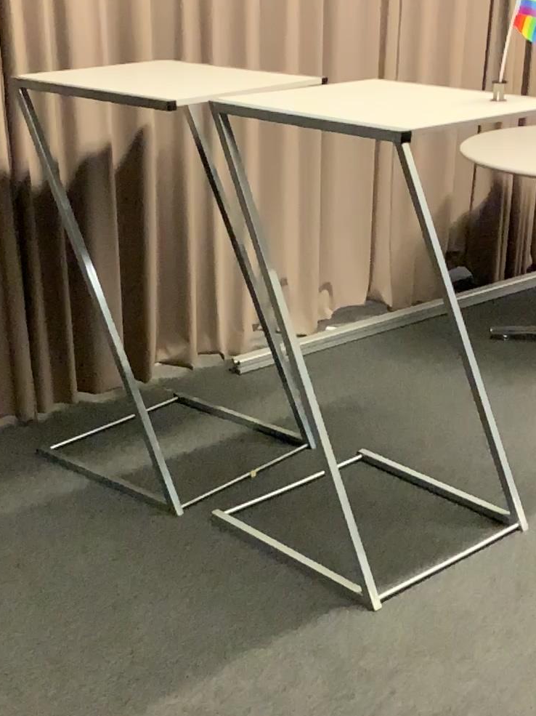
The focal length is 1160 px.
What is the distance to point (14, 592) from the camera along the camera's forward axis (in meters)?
2.73

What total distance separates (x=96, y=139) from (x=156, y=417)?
895 mm

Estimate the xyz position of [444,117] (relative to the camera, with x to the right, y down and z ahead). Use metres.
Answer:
(0.39, -0.52, 2.54)

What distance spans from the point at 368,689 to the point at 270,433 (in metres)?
1.28

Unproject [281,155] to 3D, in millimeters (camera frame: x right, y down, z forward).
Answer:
(48, -733, 4211)

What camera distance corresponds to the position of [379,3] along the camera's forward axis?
13.9 ft

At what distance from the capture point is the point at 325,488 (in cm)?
318

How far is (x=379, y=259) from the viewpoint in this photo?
4572 millimetres

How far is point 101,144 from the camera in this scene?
11.9 feet

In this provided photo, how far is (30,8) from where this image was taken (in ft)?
11.0

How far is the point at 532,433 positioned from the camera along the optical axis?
11.8 ft

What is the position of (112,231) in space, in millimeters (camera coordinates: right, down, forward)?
(-497, -403, 3707)

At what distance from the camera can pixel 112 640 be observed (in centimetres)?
255

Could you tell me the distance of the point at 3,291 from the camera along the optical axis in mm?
3543
